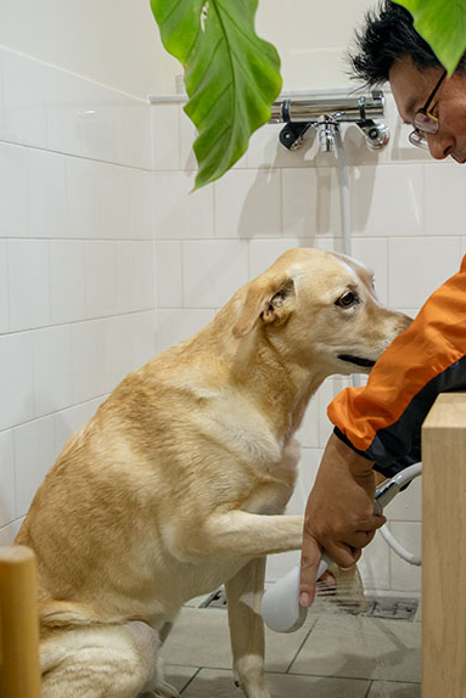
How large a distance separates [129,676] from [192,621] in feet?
2.61

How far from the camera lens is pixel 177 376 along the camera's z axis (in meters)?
1.87

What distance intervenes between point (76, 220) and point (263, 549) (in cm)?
104

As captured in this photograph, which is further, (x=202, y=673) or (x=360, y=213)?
(x=360, y=213)

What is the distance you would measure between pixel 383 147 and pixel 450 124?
3.04 feet

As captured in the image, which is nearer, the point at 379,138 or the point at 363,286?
the point at 363,286

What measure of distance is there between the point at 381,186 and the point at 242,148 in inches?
59.2

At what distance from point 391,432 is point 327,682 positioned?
107 cm

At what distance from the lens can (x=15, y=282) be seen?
210 cm

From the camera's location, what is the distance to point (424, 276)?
104 inches

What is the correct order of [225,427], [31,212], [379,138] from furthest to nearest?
[379,138] > [31,212] > [225,427]

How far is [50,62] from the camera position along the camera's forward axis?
2256 mm

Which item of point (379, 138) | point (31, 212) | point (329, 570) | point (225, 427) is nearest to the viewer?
point (329, 570)

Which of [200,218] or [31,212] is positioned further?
[200,218]

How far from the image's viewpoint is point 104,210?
2533mm

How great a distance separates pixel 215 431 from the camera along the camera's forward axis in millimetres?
1802

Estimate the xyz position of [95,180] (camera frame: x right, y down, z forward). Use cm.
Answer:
(-36, -44, 248)

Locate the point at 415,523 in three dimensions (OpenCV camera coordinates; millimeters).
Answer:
(525, 501, 2683)

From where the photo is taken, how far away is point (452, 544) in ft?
3.47

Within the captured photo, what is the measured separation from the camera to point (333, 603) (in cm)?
254

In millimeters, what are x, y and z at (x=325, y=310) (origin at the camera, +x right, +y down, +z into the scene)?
(183, -76, 1838)

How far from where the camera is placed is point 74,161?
2.36 metres

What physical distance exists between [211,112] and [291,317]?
0.68 metres
